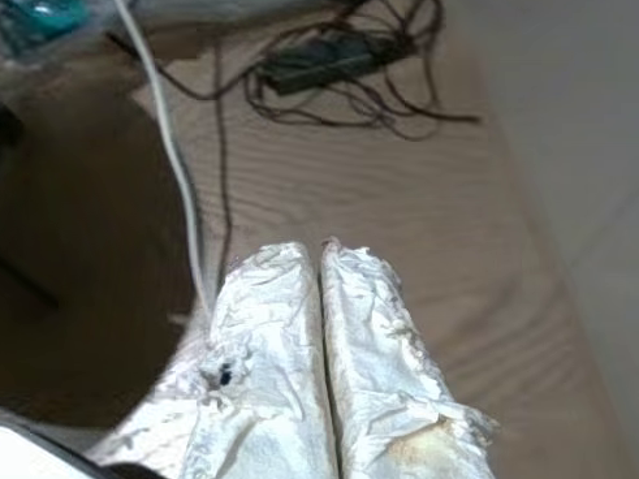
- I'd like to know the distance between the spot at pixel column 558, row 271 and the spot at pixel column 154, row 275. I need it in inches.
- 17.6 inches
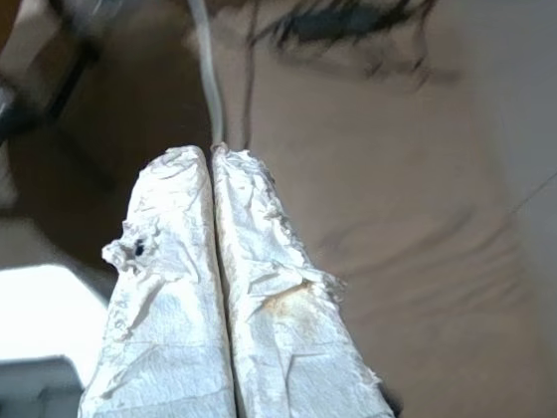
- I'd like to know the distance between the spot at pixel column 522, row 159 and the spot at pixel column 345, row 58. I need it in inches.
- 11.9 inches
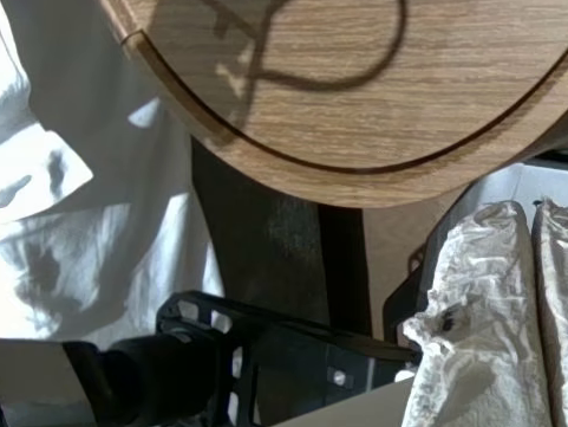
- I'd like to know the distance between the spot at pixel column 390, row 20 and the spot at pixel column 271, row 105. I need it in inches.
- 3.9 inches
